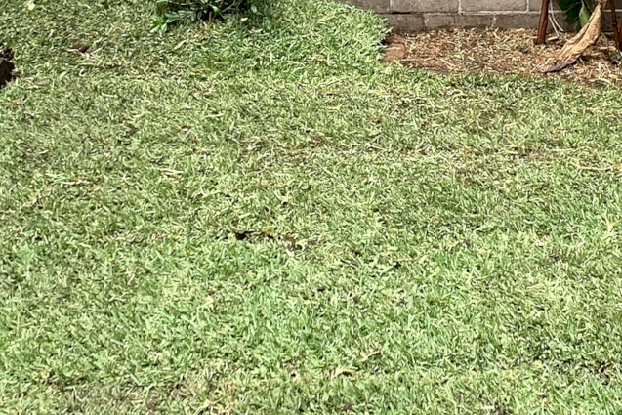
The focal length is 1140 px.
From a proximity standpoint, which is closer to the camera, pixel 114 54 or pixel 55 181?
pixel 55 181

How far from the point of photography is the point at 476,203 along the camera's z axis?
11.9 ft

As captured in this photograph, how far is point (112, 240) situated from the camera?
3.31 metres

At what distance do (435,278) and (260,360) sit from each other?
0.64m

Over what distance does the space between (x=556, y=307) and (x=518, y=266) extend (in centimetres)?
25

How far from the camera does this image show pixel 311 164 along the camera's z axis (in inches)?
152

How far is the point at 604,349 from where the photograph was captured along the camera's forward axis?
286cm

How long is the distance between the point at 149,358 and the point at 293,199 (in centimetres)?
100

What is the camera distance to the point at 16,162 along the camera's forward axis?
379 centimetres

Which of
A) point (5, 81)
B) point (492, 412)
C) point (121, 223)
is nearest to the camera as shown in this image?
point (492, 412)

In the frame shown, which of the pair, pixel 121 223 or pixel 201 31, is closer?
pixel 121 223

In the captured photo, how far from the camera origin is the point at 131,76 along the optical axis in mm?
4567

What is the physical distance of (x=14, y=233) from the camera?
333 cm

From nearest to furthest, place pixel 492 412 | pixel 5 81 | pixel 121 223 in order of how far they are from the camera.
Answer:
pixel 492 412 < pixel 121 223 < pixel 5 81

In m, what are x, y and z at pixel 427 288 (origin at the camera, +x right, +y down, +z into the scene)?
(0.31, 0.22, 3.12)

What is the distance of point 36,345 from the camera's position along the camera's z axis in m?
2.80

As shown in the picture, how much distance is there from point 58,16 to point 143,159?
1374mm

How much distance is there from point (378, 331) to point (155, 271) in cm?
66

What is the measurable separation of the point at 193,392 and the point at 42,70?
2313 mm

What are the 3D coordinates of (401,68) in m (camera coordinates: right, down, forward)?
(0.38, -0.59, 4.84)

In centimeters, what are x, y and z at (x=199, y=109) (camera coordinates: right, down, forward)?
(-42, -37, 426)

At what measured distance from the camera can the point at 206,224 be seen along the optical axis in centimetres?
344

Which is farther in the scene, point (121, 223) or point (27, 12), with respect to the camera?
point (27, 12)
